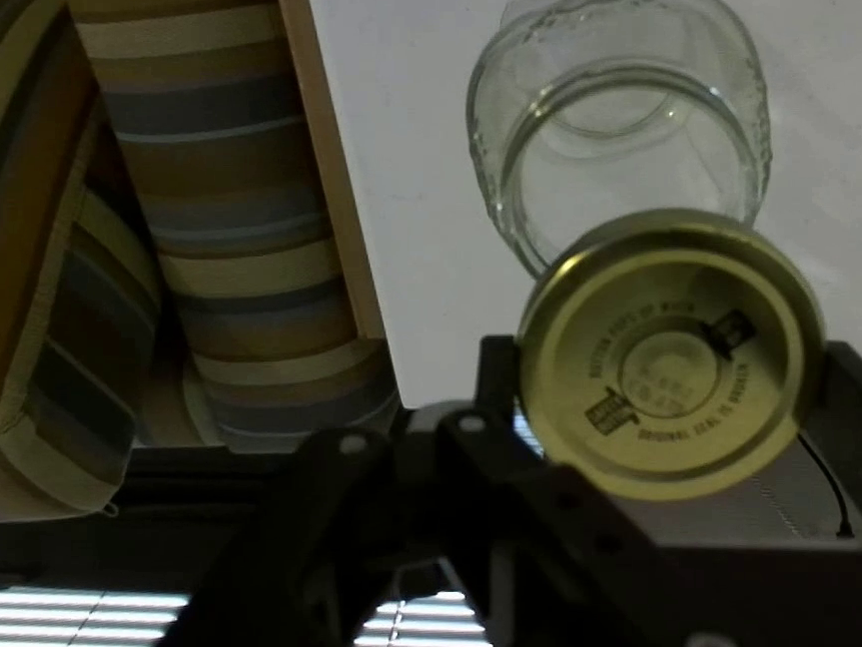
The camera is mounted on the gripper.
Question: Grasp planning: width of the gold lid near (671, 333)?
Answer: 63 millimetres

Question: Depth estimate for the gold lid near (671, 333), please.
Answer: 153 millimetres

